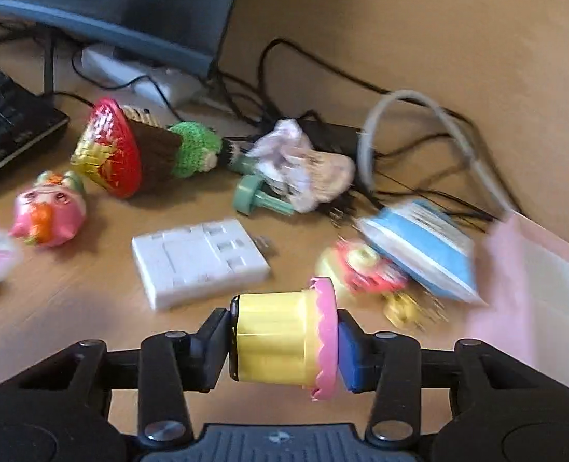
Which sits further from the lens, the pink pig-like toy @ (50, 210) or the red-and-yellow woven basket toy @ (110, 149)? the red-and-yellow woven basket toy
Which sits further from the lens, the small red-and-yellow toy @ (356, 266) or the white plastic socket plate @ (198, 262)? the small red-and-yellow toy
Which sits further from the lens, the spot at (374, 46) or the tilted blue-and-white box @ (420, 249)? the spot at (374, 46)
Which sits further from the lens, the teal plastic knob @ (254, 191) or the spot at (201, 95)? the spot at (201, 95)
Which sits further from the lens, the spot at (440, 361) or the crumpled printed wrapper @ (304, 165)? the crumpled printed wrapper @ (304, 165)
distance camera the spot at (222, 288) Approximately 23 centimeters.
